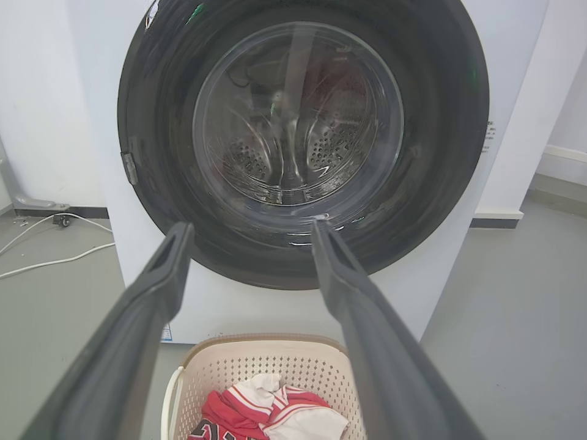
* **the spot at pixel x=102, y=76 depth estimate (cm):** 37
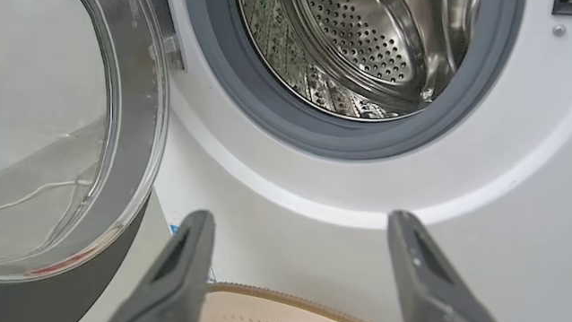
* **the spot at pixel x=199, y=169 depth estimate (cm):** 62
